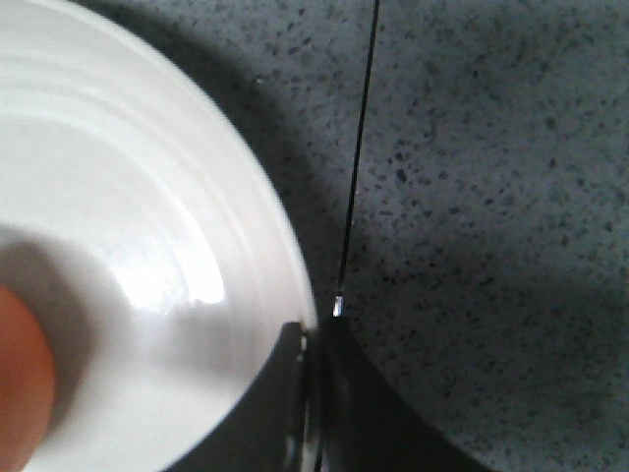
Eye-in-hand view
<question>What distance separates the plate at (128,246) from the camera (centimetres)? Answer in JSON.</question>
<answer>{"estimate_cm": 14.2}</answer>
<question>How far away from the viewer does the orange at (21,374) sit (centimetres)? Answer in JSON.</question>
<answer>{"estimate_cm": 13.1}</answer>
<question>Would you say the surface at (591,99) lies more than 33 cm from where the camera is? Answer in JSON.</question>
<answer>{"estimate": false}</answer>
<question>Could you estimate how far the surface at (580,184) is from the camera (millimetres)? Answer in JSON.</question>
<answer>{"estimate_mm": 140}</answer>
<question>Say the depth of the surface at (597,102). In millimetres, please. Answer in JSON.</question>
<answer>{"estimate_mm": 138}</answer>
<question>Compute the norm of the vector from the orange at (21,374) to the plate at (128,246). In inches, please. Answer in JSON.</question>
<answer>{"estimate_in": 1.7}</answer>
